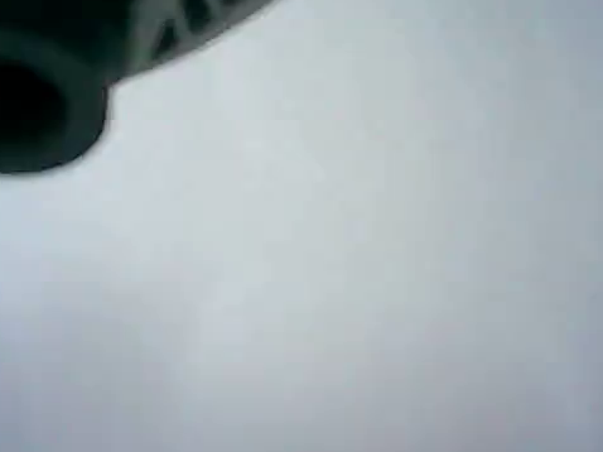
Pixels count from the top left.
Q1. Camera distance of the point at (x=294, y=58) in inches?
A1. Approximately 6.5 in

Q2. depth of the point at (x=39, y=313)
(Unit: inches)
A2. Approximately 7.6 in

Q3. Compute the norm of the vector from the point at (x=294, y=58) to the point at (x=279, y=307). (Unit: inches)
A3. Approximately 3.2 in

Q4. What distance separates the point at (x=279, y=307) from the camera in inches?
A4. Approximately 7.7 in

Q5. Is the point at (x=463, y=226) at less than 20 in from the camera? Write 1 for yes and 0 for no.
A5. 1

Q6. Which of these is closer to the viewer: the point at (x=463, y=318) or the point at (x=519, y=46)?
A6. The point at (x=519, y=46)

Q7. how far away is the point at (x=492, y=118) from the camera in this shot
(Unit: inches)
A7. Approximately 6.8 in

